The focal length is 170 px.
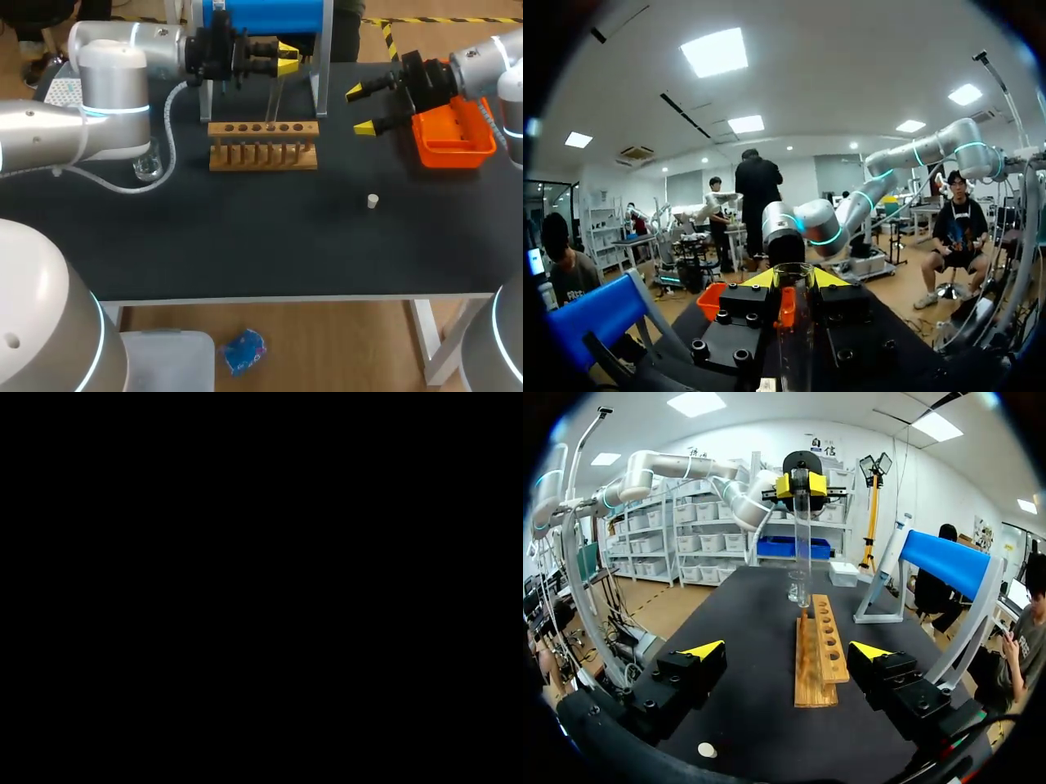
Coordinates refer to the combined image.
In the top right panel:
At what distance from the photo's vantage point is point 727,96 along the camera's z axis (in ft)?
6.301

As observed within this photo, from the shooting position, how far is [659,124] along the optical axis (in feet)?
6.409

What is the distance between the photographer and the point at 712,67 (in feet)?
4.029

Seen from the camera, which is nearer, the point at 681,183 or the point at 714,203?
the point at 714,203

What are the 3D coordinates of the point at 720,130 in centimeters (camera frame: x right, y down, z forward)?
(-138.4, -141.7, 288.4)

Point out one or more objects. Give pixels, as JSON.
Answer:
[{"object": "tube", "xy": [793, 343]}]

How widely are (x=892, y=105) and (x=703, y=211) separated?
3341 mm

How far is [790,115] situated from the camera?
2.774 meters

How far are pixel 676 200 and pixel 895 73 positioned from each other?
261.35 inches

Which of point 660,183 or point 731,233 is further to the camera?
point 660,183

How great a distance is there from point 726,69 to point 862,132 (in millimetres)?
3419

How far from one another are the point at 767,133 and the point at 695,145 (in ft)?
5.393

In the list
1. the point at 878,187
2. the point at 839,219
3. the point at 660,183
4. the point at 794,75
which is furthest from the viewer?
the point at 660,183

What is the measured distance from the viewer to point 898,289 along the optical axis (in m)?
1.549

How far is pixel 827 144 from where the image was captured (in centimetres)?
433.4

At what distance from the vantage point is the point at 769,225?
0.429m

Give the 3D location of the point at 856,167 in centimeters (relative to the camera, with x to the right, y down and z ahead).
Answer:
(215.2, -124.3, 550.8)

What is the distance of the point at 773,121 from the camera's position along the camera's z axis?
2.950m
